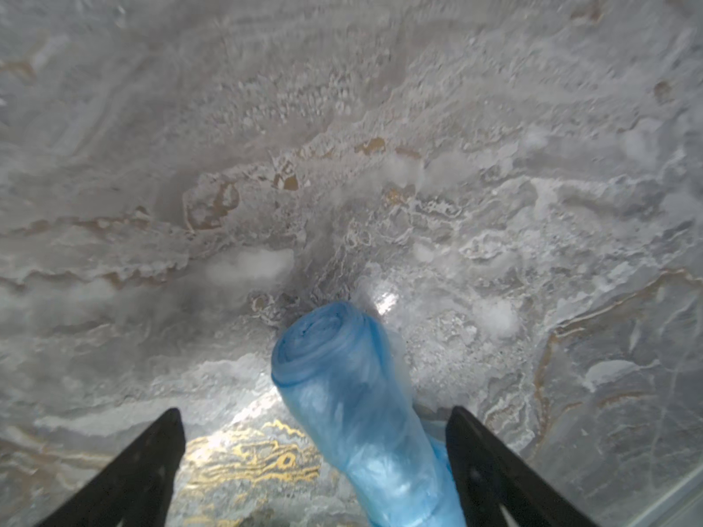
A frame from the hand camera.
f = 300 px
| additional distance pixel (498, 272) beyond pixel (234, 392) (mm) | 21 |
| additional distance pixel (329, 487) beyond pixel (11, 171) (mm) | 53 |
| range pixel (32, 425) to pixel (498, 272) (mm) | 199 |
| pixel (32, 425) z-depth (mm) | 101 |
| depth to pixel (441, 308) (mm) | 134 |
